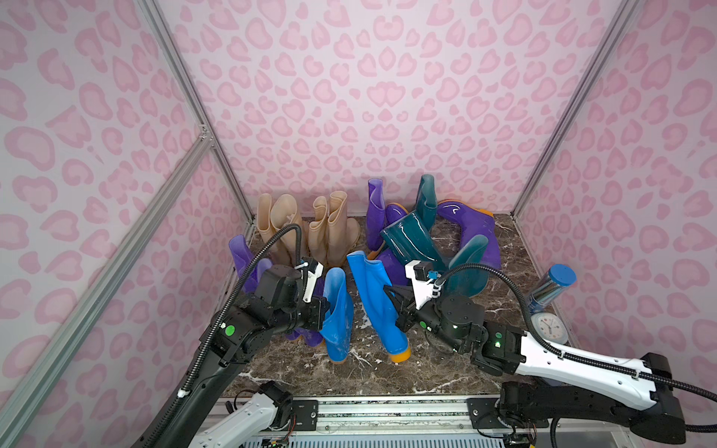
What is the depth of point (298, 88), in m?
0.876
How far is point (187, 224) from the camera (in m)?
0.880
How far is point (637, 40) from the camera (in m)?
0.711
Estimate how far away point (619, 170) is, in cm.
77.2
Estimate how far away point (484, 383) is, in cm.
80.1
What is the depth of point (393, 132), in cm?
98.7
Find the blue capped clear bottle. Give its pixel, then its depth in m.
(558, 277), 0.789 m
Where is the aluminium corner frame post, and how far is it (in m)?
(207, 141), 0.915 m
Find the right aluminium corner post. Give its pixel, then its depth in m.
(587, 90), 0.837 m
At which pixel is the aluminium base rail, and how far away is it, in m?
(427, 422), 0.738 m
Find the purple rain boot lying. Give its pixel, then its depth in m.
(379, 217), 0.907 m
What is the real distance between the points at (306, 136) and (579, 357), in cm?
96.0
